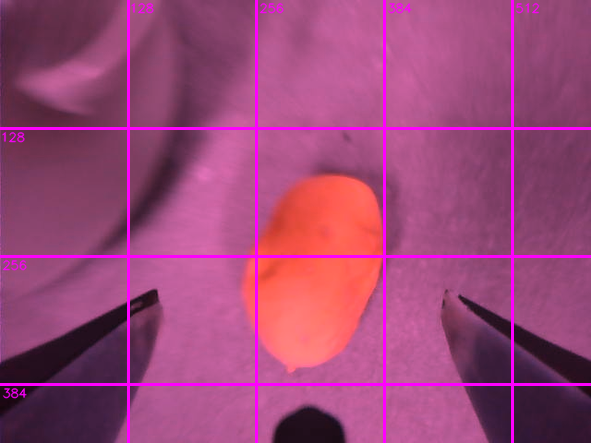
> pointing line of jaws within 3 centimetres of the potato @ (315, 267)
yep
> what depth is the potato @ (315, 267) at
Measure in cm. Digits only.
18.3
